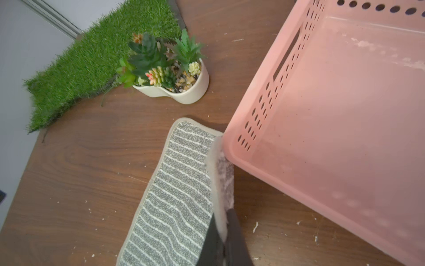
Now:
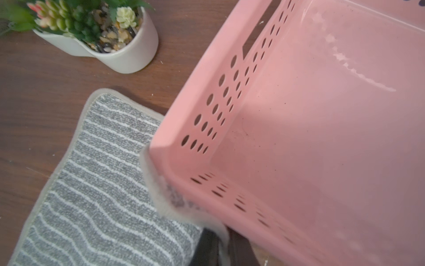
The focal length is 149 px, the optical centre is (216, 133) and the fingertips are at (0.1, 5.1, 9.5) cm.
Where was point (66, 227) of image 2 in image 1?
[164, 217]
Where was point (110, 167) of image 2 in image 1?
[188, 174]
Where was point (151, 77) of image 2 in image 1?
[205, 103]
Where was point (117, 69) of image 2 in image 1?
[183, 101]
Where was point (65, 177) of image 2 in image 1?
[158, 182]
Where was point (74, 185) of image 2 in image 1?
[164, 188]
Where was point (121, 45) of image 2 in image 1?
[189, 86]
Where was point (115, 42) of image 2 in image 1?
[184, 84]
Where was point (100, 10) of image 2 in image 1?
[174, 66]
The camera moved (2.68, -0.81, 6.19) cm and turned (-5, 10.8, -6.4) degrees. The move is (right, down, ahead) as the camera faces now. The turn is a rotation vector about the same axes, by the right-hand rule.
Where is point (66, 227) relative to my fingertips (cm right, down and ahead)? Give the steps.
In image 1: (164, 217)
Lens distortion: small
Without the rotation = (164, 217) rotated by (5, -10.8, 6.4) degrees = (124, 199)
Parallax in x = 124 - 66 = 58 px
Pixels from centre = 124 - 216 = -92 px
Depth = (focal length · move right - pixels from centre · move ahead) / parallax = (149 · 2.68 - (-92) · 6.19) / 58 = (399.32 - (-569.48)) / 58 = 968.8 / 58 = 16.7 cm
Right of the camera ≈ -16.9 cm
Down from the camera ≈ 9.9 cm
Offset = (right, down, depth) - fingertips = (-16.9, 9.9, 16.7) - (0.1, 5.1, 9.5) = (-17.0, 4.8, 7.2) cm
Would the fingertips close on that exact spot? no
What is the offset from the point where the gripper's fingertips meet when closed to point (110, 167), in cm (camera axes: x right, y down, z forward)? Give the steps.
In image 1: (188, 174)
Lens distortion: small
Without the rotation = (188, 174) rotated by (5, -10.8, 6.4) degrees = (154, 157)
Parallax in x = 154 - 110 = 44 px
Pixels from centre = 154 - 216 = -62 px
Depth = (focal length · move right - pixels from centre · move ahead) / parallax = (149 · 2.68 - (-62) · 6.19) / 44 = (399.32 - (-383.78)) / 44 = 783.1 / 44 = 17.8 cm
Right of the camera ≈ -12.7 cm
Down from the camera ≈ 3.7 cm
Offset = (right, down, depth) - fingertips = (-12.7, 3.7, 17.8) - (0.1, 5.1, 9.5) = (-12.8, -1.4, 8.3) cm
Would the fingertips close on that exact spot? no
